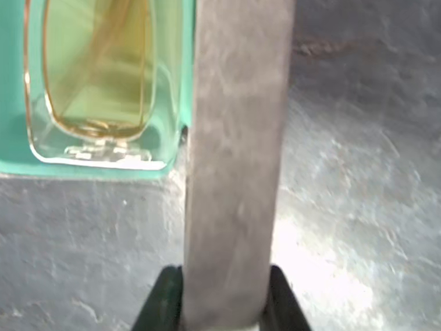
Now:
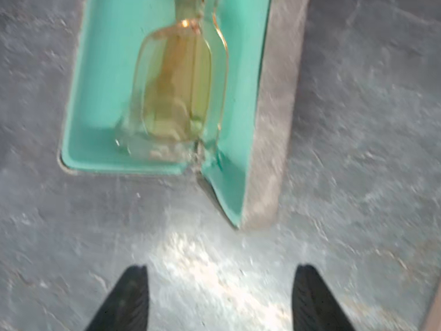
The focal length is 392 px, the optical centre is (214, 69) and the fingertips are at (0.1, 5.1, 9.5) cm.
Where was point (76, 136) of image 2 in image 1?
[0, 128]
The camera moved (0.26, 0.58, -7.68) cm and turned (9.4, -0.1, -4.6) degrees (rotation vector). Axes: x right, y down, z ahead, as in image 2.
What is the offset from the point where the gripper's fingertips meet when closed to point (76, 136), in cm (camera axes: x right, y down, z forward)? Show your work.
In image 1: (0, 128)
Lens distortion: small
With the camera's turn undone = (0, 128) rotated by (-9.4, 0.1, 4.6) degrees = (-14, 178)
Parallax in x = -14 - 76 = -90 px
Pixels from centre = -14 - 214 = -228 px
Depth = (focal length * move right - pixels from centre * move ahead) / parallax = (392 * 0.26 - (-228) * (-7.68)) / (-90) = (101.92 - 1751.04) / (-90) = -1649.12 / (-90) = 18.3 cm
Right of the camera: about -6.5 cm
Down from the camera: about 2.9 cm
Offset = (right, down, depth) - fingertips = (-6.5, 2.9, 18.3) - (0.1, 5.1, 9.5) = (-6.6, -2.2, 8.8) cm
Between the fingers? no
